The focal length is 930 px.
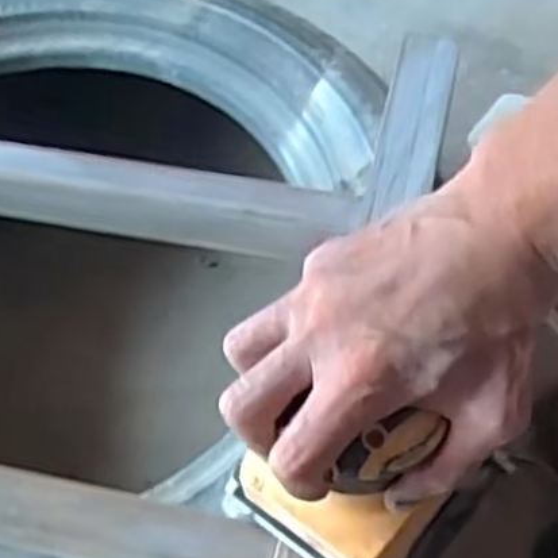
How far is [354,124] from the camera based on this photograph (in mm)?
662

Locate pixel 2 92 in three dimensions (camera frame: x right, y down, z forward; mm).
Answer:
(-223, -149, 764)

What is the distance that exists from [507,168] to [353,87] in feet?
1.170

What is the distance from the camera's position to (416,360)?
1.121ft

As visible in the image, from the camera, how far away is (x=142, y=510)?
1.546 feet

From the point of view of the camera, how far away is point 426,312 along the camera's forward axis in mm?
342

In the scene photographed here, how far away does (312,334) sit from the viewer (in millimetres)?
352

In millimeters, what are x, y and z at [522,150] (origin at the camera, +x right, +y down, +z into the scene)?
(89, -46, 340)

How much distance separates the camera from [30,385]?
84.0 centimetres

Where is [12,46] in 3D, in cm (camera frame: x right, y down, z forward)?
(-21.1, -18.3, 75.6)

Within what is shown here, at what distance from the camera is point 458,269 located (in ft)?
1.131

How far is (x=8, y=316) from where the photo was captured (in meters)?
0.849

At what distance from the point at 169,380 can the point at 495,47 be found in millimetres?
488

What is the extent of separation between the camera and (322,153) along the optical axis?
66.4cm
